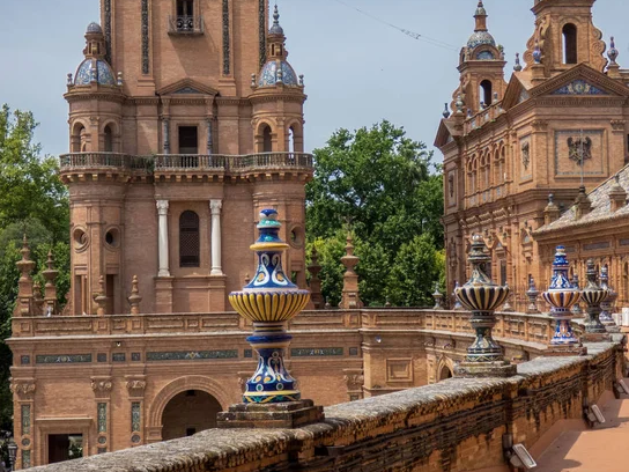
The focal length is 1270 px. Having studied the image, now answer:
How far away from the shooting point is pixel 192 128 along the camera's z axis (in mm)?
54672

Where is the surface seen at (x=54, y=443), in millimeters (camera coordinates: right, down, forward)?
(-9600, 7676, 47176)

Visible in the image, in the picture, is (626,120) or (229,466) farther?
(626,120)

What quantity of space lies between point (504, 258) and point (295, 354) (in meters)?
21.7

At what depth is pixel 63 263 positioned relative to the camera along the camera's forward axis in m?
76.4

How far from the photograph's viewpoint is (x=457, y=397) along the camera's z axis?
12991 millimetres

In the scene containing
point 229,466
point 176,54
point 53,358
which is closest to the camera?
point 229,466

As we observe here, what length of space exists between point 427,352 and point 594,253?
25.7 feet

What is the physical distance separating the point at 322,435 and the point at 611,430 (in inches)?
355

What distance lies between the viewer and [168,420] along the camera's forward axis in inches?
1934

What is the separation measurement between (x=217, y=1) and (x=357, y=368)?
1769 centimetres

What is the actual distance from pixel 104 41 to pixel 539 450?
136 feet

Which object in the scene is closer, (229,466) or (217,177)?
(229,466)

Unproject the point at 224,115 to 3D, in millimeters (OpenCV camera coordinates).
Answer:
(-3849, -5190, 54658)

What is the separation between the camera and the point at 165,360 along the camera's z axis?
4663 cm

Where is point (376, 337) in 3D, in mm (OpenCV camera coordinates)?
(2318, 3791, 47693)

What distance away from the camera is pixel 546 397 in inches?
657

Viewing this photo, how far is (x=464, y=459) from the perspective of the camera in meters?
13.3

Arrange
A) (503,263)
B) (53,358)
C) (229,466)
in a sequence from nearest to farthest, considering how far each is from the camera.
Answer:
1. (229,466)
2. (53,358)
3. (503,263)

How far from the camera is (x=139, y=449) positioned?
28.1ft

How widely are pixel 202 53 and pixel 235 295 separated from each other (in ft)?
149

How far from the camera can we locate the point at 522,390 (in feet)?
50.1
